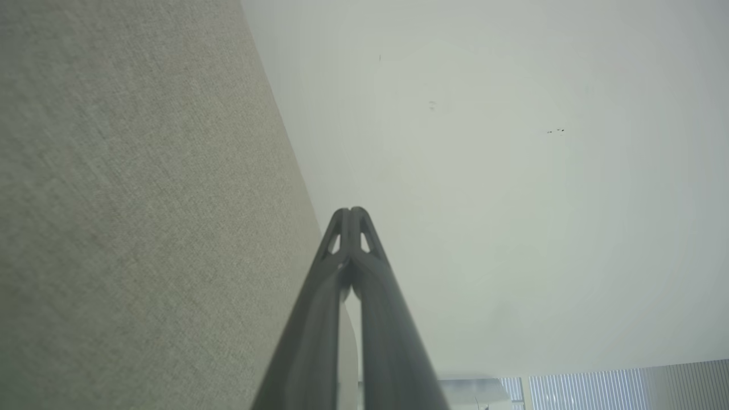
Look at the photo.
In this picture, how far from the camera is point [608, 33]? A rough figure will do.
47 centimeters
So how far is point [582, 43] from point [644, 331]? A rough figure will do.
98 centimeters
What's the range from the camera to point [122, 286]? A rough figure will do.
14 centimeters
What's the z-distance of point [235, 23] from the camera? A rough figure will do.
26 centimeters
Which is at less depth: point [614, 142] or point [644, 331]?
point [614, 142]
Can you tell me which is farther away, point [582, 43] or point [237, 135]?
point [582, 43]
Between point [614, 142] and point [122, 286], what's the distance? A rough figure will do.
81 centimeters
